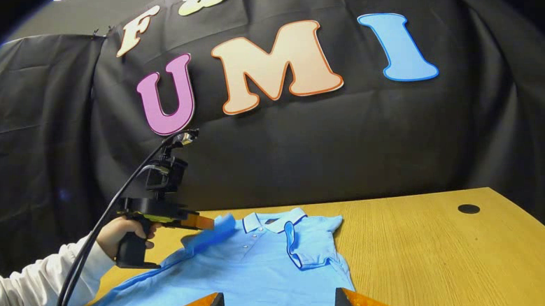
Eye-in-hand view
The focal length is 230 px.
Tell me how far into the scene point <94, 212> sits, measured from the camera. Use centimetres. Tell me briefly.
Close to 77.2 centimeters.

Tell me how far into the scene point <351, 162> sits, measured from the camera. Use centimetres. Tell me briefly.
Close to 58.1 centimeters.

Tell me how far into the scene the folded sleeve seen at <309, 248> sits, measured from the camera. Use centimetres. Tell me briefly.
Close to 34.2 centimeters.

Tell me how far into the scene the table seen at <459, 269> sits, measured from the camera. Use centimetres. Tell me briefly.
Close to 18.3 centimeters.

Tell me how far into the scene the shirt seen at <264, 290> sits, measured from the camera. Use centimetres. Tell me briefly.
Close to 25.4 centimeters.

